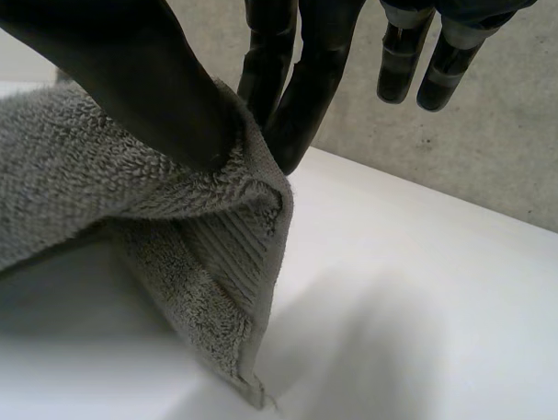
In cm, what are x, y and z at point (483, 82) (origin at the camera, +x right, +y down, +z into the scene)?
(32.5, -20.2, 57.0)

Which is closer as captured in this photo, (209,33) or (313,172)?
(313,172)

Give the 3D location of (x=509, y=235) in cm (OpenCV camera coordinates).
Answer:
(32.5, 3.6, 50.5)

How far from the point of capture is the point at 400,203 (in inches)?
21.31

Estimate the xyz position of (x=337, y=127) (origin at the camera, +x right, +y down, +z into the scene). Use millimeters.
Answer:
(116, -162, 715)

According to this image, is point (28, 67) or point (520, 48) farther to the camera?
point (28, 67)

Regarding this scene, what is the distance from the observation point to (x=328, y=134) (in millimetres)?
729

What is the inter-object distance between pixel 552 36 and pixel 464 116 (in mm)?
151

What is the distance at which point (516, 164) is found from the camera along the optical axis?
22.57 inches

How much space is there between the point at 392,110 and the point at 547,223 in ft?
1.02

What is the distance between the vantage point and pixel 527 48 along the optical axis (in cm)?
53.0

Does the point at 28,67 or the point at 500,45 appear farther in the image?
the point at 28,67

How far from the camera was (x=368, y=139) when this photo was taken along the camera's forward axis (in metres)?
0.69

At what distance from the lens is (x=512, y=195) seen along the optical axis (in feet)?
1.93

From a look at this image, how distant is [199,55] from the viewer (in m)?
0.85

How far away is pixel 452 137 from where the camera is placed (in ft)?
2.01

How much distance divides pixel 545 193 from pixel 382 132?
0.911 feet

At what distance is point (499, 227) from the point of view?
529mm

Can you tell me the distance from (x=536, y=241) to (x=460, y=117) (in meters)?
0.23

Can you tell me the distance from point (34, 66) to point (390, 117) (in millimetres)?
753

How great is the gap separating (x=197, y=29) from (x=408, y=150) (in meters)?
0.56
